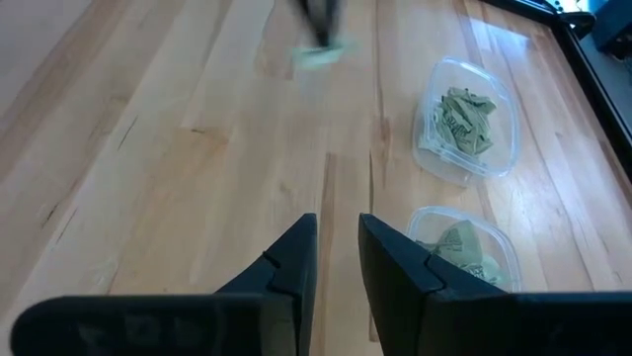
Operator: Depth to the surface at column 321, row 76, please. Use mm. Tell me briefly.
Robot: 350 millimetres.
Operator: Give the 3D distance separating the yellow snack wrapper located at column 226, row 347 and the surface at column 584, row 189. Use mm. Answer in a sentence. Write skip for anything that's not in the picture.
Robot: skip
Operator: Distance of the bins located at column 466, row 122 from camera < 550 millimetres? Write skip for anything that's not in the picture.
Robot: Yep.
